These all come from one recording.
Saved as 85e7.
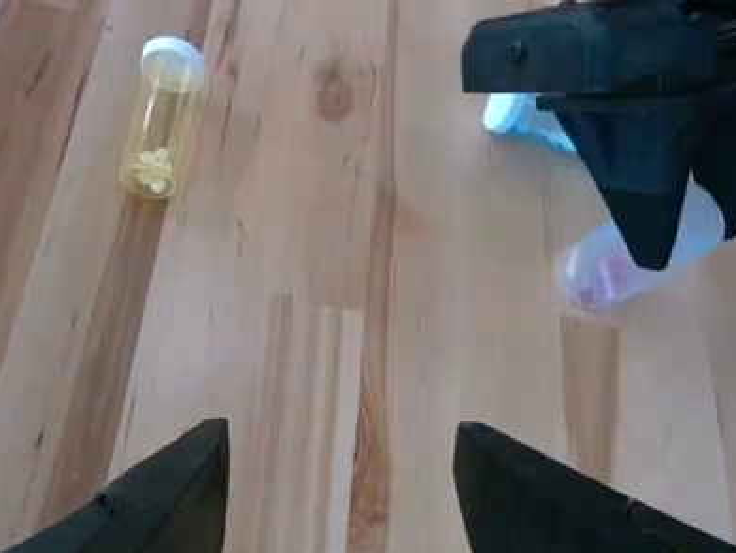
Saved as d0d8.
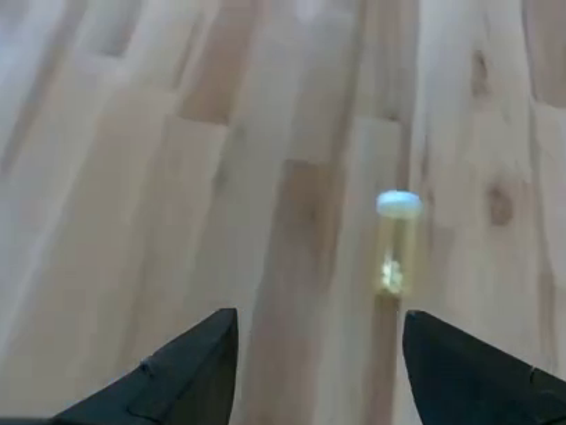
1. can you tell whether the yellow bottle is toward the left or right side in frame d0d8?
Right.
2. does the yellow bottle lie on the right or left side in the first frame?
Left.
